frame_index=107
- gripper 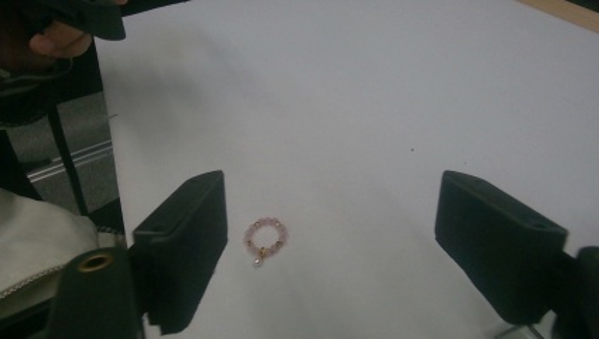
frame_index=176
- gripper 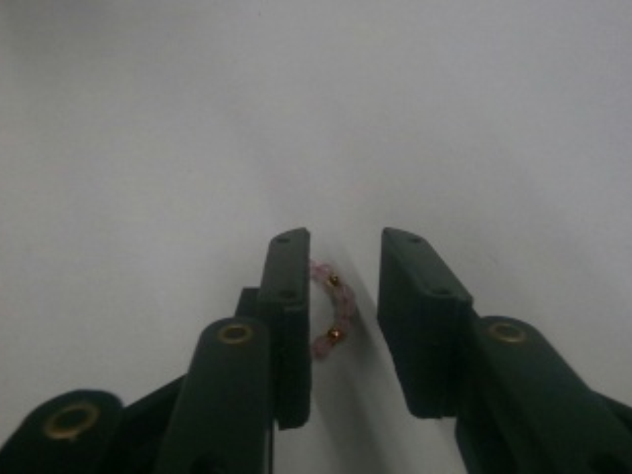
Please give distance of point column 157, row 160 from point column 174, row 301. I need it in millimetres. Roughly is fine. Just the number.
47

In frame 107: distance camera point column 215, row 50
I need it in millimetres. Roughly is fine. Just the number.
357

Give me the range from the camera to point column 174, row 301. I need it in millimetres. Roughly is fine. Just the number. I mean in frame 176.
116

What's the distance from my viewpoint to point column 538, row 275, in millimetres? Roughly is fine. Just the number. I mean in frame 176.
122

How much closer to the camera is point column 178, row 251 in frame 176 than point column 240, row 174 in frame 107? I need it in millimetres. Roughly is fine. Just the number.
116

